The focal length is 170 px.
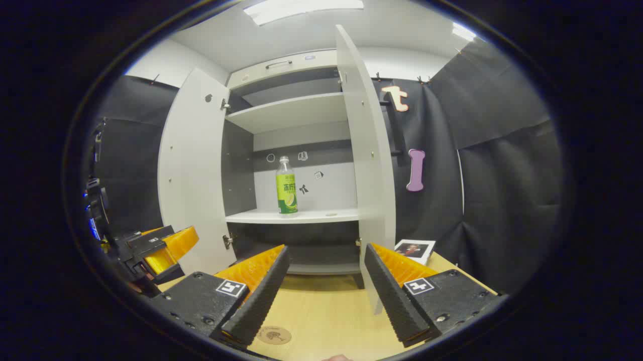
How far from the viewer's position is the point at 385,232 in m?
0.181

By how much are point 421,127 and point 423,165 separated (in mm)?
300

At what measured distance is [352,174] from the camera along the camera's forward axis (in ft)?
2.373

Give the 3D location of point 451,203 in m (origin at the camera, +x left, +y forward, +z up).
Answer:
(-0.846, 0.805, -0.141)

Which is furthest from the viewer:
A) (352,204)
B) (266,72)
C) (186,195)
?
(352,204)

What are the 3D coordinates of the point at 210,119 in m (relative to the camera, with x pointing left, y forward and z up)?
(0.386, 0.412, 0.253)

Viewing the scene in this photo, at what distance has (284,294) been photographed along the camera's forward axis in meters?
0.454

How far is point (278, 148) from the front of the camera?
76.5 cm

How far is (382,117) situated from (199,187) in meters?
0.503

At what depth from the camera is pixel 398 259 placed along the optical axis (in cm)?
10.5

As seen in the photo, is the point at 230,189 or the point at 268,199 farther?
the point at 268,199

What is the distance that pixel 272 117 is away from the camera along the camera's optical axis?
1.983 feet

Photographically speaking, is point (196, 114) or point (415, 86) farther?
point (415, 86)

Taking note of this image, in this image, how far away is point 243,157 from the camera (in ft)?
2.209

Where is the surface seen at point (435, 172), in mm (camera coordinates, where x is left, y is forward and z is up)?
(-721, 842, 85)

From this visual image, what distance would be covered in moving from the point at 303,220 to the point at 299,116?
19.05 inches

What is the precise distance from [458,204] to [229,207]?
1.289 metres

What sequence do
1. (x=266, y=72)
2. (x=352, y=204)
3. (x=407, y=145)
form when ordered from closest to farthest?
(x=266, y=72), (x=352, y=204), (x=407, y=145)

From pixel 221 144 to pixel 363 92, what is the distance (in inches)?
21.14

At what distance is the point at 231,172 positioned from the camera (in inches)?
22.62

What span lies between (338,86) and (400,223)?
93.4 centimetres

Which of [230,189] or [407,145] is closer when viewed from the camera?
[230,189]

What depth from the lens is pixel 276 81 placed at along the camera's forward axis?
20.09 inches
